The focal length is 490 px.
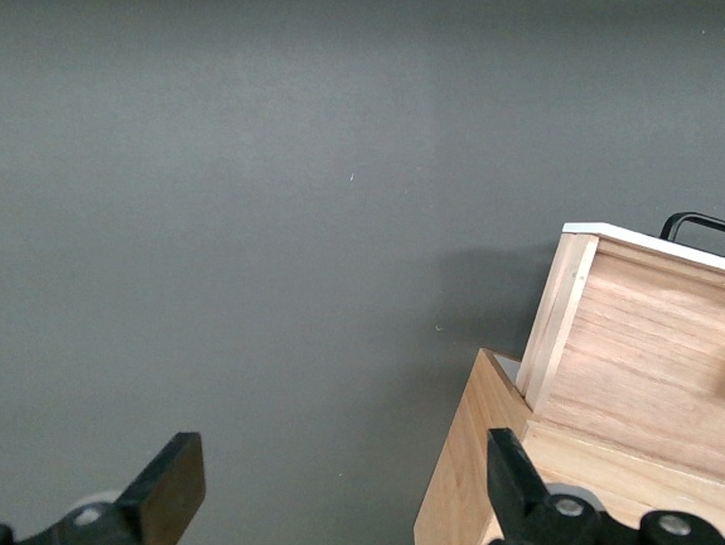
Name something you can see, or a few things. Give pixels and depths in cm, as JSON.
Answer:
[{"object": "drawer", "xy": [652, 350], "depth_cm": 44.9}]

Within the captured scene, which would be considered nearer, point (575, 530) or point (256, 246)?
point (575, 530)

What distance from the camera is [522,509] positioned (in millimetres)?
113

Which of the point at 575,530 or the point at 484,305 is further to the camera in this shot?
the point at 484,305

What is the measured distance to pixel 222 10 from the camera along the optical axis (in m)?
0.54

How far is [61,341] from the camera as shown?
614mm

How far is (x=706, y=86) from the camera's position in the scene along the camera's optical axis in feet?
1.73

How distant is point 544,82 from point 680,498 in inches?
16.81

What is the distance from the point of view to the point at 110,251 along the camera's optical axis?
592mm

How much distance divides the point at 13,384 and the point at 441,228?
0.57 m

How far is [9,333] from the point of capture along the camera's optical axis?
0.62 m

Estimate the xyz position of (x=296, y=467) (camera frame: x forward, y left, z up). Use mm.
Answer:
(626, 84, -250)

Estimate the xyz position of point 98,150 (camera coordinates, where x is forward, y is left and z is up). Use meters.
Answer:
(0.574, 0.305, 0.141)

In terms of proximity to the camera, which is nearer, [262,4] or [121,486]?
[262,4]

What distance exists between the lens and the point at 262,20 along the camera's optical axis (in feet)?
1.78

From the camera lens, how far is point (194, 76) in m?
0.56

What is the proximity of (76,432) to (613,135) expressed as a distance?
0.75 meters

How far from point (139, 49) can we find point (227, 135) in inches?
5.27
